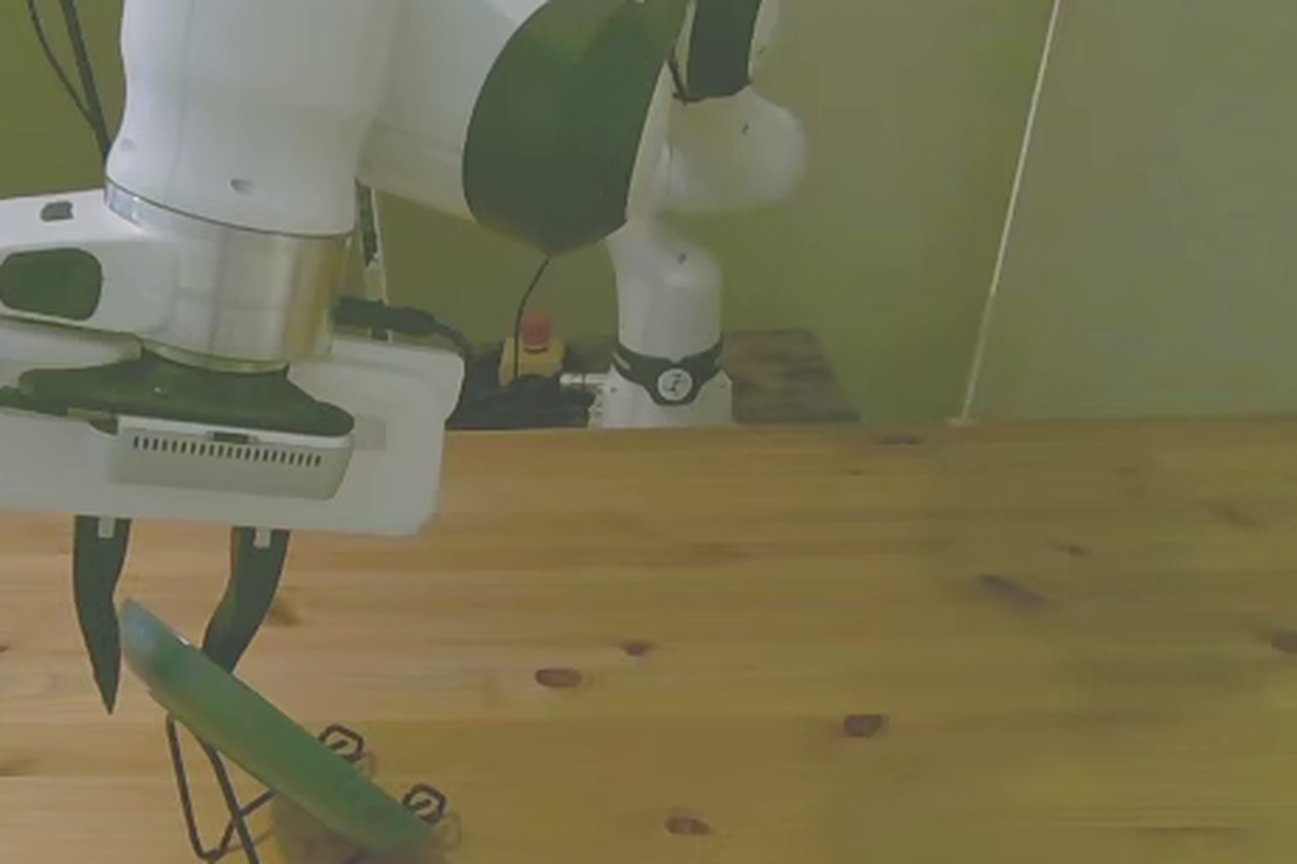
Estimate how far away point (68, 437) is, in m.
0.397
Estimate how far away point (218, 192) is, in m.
0.351
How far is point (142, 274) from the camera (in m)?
0.359
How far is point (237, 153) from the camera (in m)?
0.349
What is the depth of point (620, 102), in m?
0.391
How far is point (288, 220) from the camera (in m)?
0.362
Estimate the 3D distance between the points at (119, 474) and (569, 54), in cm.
22.3
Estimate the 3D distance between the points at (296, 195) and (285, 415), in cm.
9.3
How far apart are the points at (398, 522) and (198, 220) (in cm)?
15.4
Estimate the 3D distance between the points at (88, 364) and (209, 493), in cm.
6.8
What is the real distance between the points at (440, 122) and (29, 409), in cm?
18.0
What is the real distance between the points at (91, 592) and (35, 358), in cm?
10.3
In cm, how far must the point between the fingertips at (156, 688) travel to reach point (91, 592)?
6.4
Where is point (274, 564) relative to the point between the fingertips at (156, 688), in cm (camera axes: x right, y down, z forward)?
5.7, -5.5, -2.3
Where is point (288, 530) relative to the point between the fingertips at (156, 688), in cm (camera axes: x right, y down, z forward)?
6.4, -7.0, -2.9
